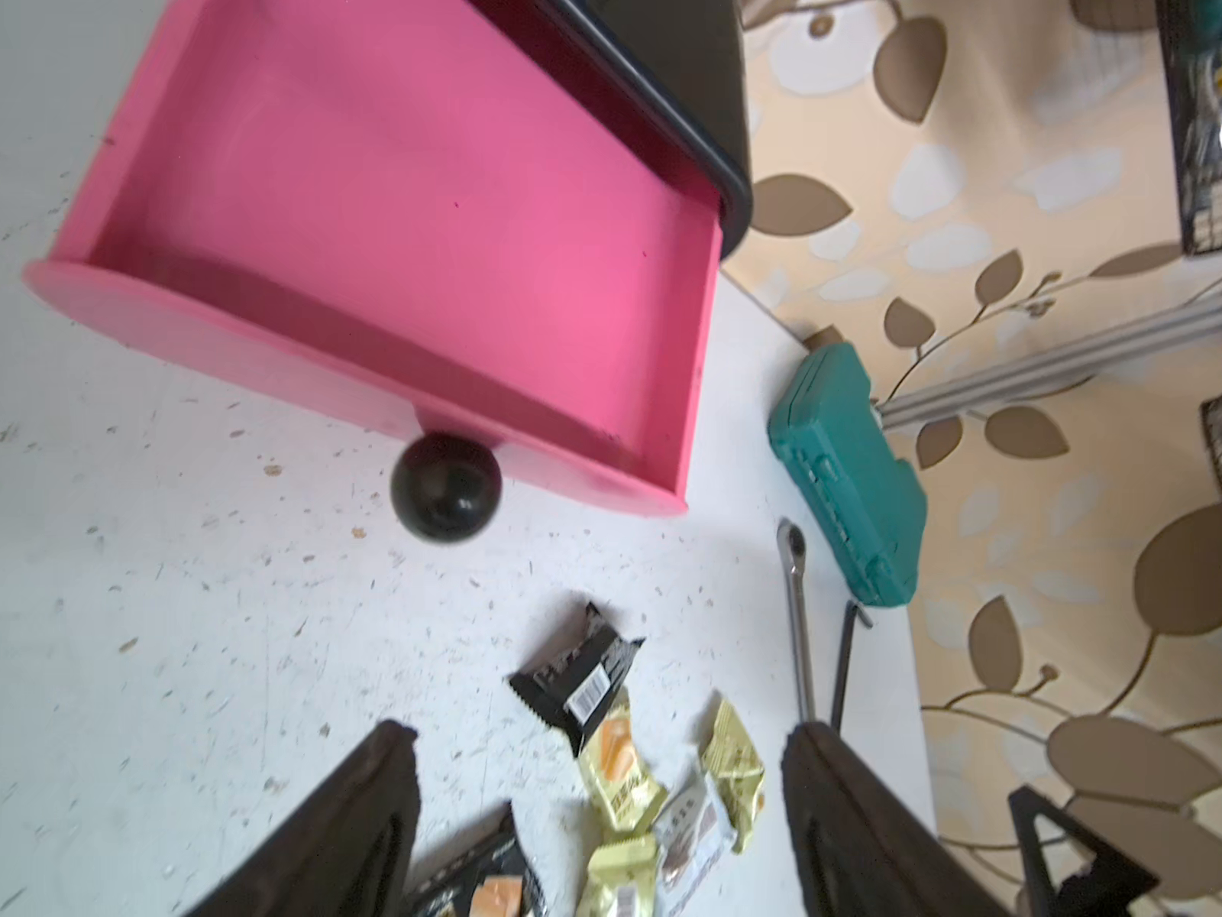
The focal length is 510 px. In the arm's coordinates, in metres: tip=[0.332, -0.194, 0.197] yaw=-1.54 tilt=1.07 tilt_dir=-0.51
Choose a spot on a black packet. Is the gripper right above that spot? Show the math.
Black packet: at (569, 692)
Spot straight below the gripper: (316, 708)
Gap right in the image ≈ 0.115 m
Gap up in the image ≈ 0.003 m
Image right, in the arm's axes = (cos(yaw), sin(yaw)) = (cos(-1.54), sin(-1.54)) = (0.031, -1.000)
Image up, in the arm's axes = (-sin(yaw), cos(yaw)) = (1.000, 0.031)
Move = gap right × image right + gap up × image up = 0.115 × (0.031, -1.000) + 0.003 × (1.000, 0.031) = (0.007, -0.115) m
New position = tip + move = (0.332, -0.194) + (0.007, -0.115) = (0.339, -0.309) m
Length of the move = √(0.007² + (-0.115)²) = 0.115 m
Lined up (within 0.02 m)? 0.115 ≥ 0.02, so no
